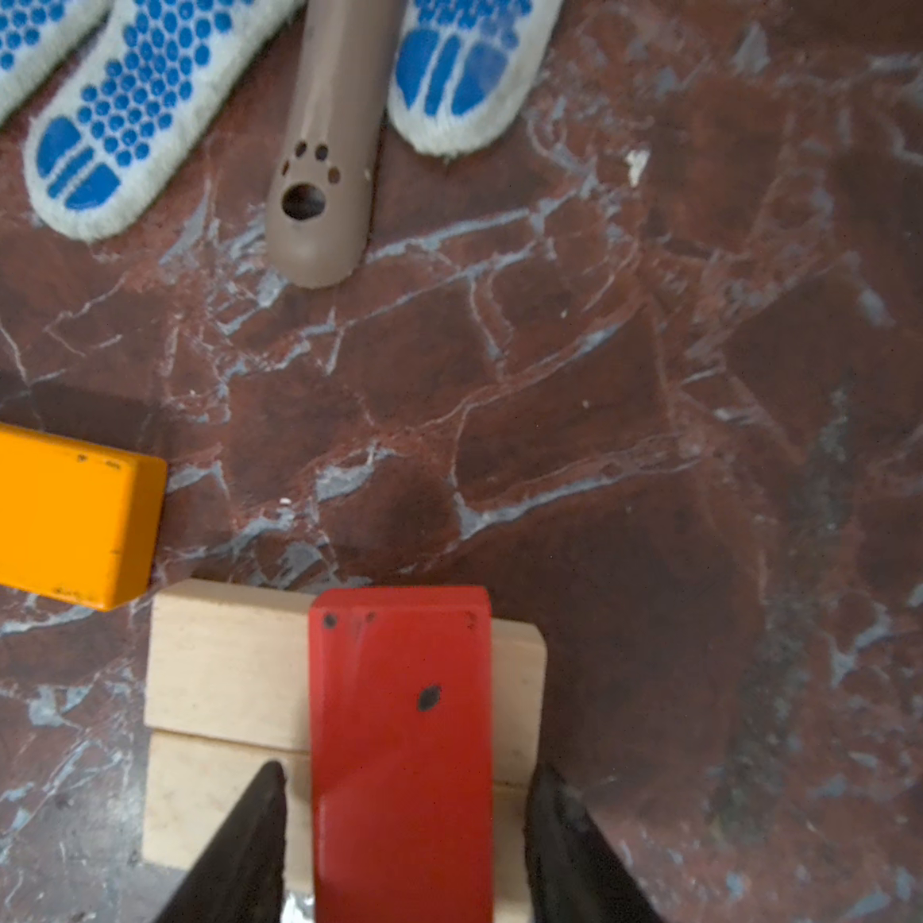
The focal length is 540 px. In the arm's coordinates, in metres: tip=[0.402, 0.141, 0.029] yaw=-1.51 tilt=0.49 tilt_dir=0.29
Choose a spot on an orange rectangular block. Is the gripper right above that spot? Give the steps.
Orange rectangular block: pixel (30, 511)
Where the gripper would land: (394, 788)
Offset right in the image ≈ -0.073 m
Offset up in the image ≈ 0.046 m
Image right, in the arm's axes = (cos(yaw), sin(yaw)) = (cos(-1.51), sin(-1.51)) = (0.061, -0.998)
Image up, in the arm's axes = (-sin(yaw), cos(yaw)) = (0.998, 0.061)
Move = offset right × image right + offset up × image up = -0.073 × (0.061, -0.998) + 0.046 × (0.998, 0.061) = (0.041, 0.076) m
Goal = tip + move = (0.402, 0.141) + (0.041, 0.076) = (0.443, 0.217) m
Distance to move = √(0.041² + 0.076²) = 0.086 m
Lined up (within 0.02 m)? 0.086 ≥ 0.02, so no
